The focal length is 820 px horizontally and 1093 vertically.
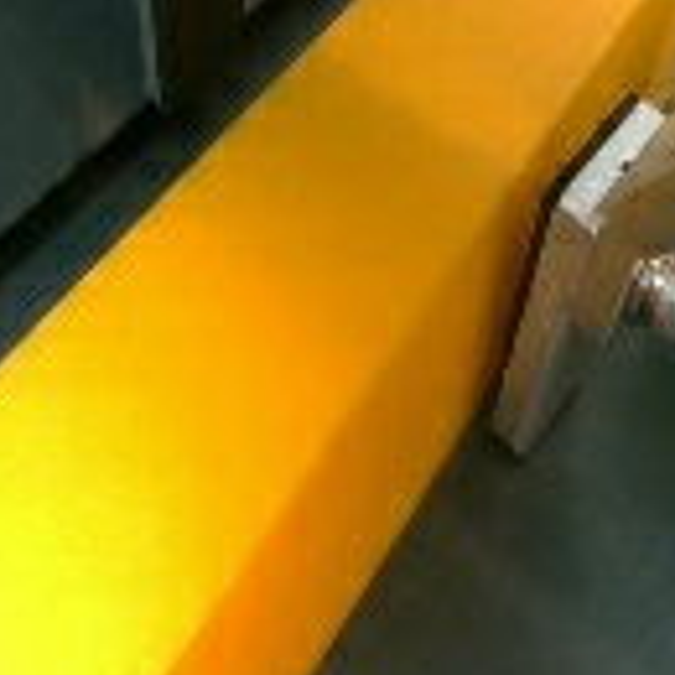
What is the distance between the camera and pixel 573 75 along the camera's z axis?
12.2cm

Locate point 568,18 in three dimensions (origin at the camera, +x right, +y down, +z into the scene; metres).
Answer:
(0.036, -0.037, 0.129)

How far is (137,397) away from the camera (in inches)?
3.64

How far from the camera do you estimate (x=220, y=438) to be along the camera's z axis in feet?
0.29

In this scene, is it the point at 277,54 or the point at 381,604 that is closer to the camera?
the point at 381,604

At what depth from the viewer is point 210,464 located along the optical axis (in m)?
0.09

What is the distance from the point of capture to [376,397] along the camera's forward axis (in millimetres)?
96

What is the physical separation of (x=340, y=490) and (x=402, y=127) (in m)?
0.04

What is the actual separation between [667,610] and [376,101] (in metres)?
0.07

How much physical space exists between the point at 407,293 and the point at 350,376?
0.01 meters

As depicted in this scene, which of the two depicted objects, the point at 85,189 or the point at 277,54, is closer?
the point at 85,189

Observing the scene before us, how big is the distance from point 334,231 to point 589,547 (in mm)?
55

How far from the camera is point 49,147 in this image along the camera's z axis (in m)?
0.15

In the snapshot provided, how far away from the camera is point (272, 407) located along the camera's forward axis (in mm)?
92

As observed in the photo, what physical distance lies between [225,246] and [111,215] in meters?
0.07

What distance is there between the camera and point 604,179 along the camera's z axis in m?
0.11

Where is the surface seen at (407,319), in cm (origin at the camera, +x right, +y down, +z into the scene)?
(0.8, -0.2, 9.9)

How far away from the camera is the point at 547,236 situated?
4.49 inches

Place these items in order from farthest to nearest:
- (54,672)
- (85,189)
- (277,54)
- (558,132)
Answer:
(277,54) → (85,189) → (558,132) → (54,672)

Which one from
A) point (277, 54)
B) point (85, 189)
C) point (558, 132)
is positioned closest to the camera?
point (558, 132)

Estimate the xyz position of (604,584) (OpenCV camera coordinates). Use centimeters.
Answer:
(3.9, 2.7, 12.1)

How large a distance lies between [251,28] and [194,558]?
13.2 cm

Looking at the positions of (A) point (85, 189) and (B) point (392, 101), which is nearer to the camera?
(B) point (392, 101)
